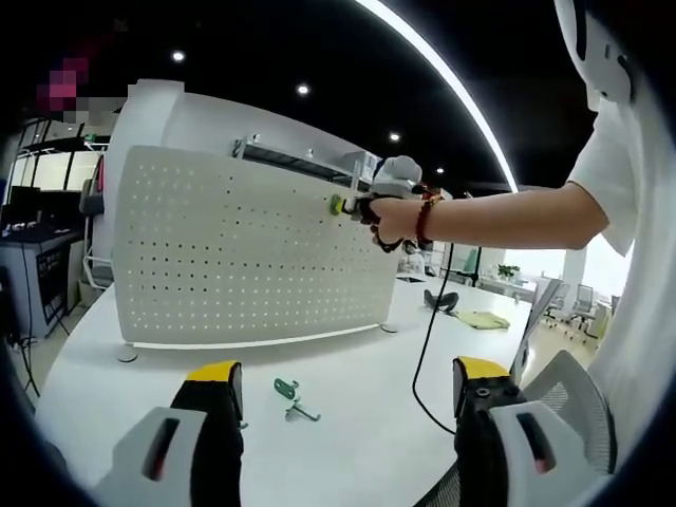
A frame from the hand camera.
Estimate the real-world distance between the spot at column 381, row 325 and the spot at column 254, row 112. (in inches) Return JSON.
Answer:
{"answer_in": 119.9}
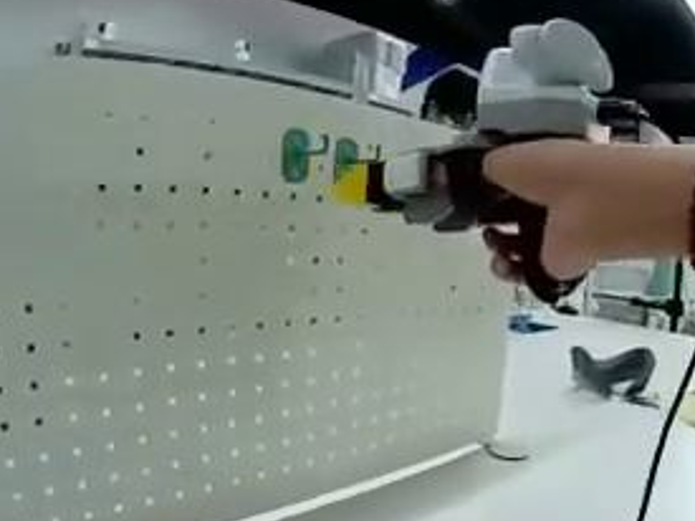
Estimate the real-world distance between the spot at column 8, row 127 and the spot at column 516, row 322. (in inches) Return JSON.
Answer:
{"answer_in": 62.0}
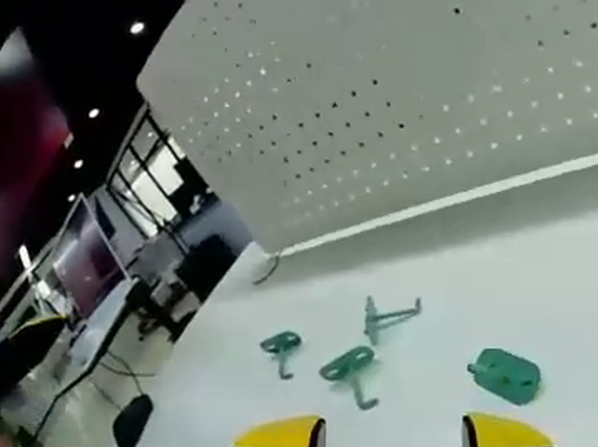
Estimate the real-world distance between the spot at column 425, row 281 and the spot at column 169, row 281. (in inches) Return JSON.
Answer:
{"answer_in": 199.0}
